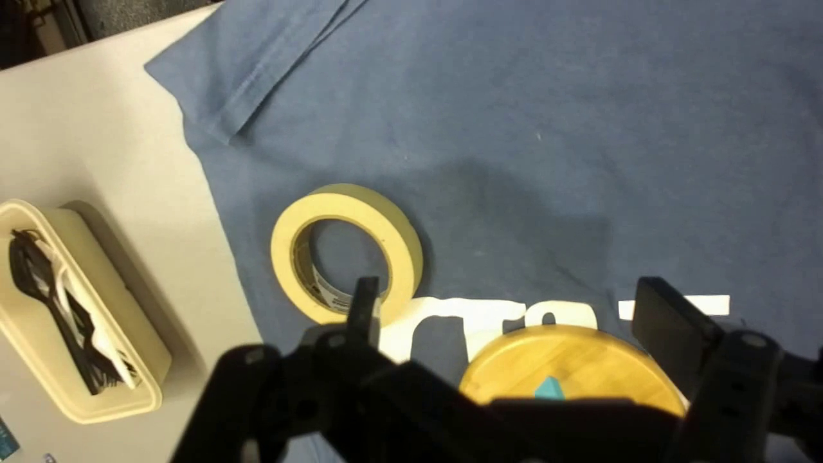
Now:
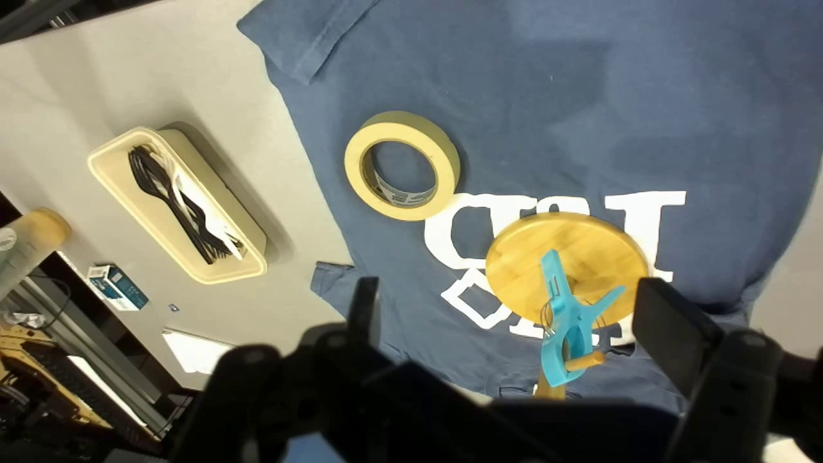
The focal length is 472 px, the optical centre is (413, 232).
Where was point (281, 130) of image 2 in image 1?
[200, 211]
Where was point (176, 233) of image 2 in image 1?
[53, 352]
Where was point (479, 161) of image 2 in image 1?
[448, 252]
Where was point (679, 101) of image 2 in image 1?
[711, 166]
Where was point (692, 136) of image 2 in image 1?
[732, 215]
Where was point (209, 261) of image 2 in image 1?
[94, 391]
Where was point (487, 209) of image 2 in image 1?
[459, 320]
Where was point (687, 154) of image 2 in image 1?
[726, 240]
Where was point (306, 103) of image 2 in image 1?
[230, 175]
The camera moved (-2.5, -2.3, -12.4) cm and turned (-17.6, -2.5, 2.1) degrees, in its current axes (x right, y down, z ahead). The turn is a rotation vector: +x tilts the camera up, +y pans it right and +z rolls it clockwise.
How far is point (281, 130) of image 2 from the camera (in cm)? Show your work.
Same point in image 1: (200, 211)
Lens distortion: small
Corrected for the turn = (200, 211) rotated by (17.6, 2.5, -2.1) degrees = (209, 69)
Parallax in x = 209 − 281 = -72 px
Pixels from centre = 209 − 413 = -204 px
Depth = (focal length × move right − pixels from centre × move ahead) ÷ parallax = (472 × (-2.5) − (-204) × (-12.4)) ÷ (-72) = (-1180 − 2529.6) ÷ (-72) = -3709.6 ÷ (-72) = 51.5 cm
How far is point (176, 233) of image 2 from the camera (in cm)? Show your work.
Same point in image 1: (53, 352)
Lens distortion: small
Corrected for the turn = (53, 352) rotated by (17.6, 2.5, -2.1) degrees = (97, 215)
Parallax in x = 97 − 176 = -79 px
Pixels from centre = 97 − 413 = -316 px
Depth = (focal length × move right − pixels from centre × move ahead) ÷ parallax = (472 × (-2.5) − (-316) × (-12.4)) ÷ (-79) = (-1180 − 3918.4) ÷ (-79) = -5098.4 ÷ (-79) = 64.5 cm
